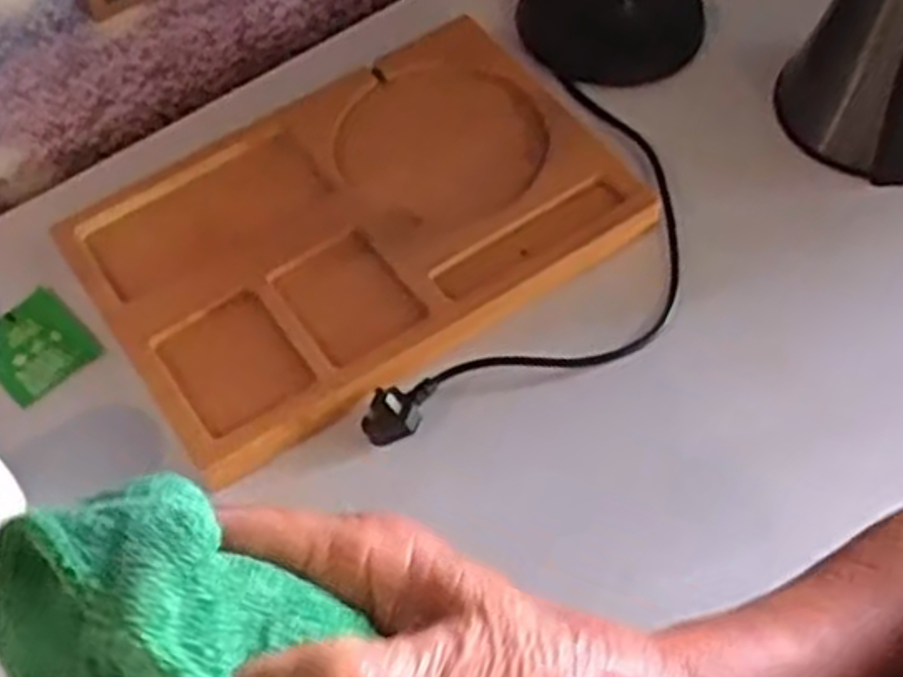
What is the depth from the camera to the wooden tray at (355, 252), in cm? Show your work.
Opposite edges: (132, 365), (571, 107)
True span across the view ≈ 34.8 cm
Apparent span = √((571 - 132)² + (365 - 107)²) = 509 px
Focal length ≈ 1130 px
Distance = focal length × true span / apparent span = 1130 × 34.8 / 509 = 77.3 cm
